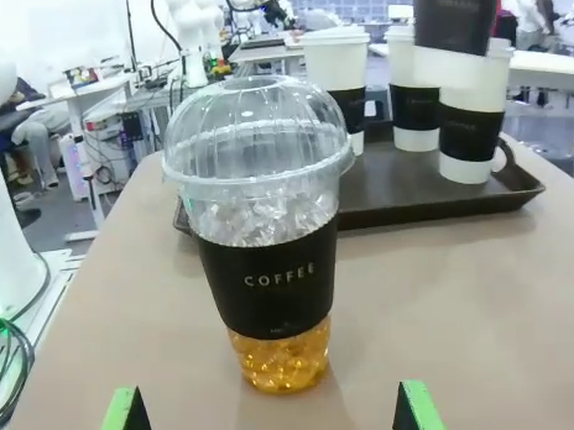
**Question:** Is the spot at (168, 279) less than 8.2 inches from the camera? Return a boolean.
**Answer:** false

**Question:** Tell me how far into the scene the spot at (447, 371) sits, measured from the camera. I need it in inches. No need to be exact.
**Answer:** about 10 inches

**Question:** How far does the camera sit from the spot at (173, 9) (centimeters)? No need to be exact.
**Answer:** about 204 centimeters

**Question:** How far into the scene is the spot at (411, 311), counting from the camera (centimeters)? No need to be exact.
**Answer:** about 32 centimeters

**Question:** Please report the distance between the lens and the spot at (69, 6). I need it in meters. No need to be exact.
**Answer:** about 1.98 meters

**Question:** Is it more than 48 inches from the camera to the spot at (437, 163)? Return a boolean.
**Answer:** false

